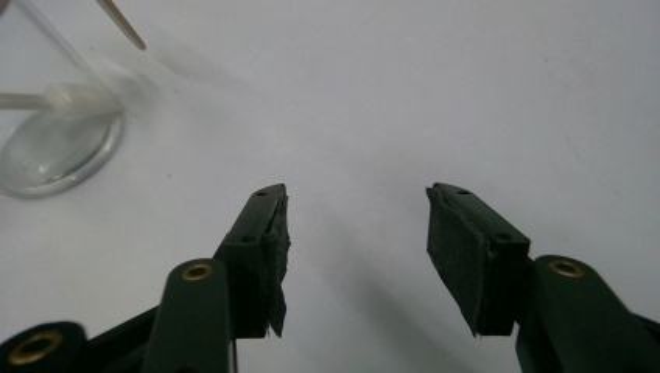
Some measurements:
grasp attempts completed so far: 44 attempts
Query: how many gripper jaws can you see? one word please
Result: two
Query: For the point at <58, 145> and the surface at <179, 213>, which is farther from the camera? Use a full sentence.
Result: Comparing how far the point at <58, 145> and the surface at <179, 213> are from the camera, the farther is the point at <58, 145>.
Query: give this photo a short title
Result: open gripper above a white surface
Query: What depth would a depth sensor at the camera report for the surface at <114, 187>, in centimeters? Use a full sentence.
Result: Relative to the camera, the surface at <114, 187> sits at a depth of 18 cm.
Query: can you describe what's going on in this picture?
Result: a black gripper is held open over a plain white surface with nothing between its jaws. off to the left there's a clear object with a rounded end, along with a couple of thin sticks, one of which has a whitish tip.
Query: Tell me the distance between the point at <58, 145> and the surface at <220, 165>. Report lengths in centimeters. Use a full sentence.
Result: The segment joining the point at <58, 145> and the surface at <220, 165> has a length of 10 cm.
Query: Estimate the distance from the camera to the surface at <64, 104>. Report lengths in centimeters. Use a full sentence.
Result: Looking through the camera, the surface at <64, 104> is about 19 cm away.
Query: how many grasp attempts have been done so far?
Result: 44 attempts have been completed so far.
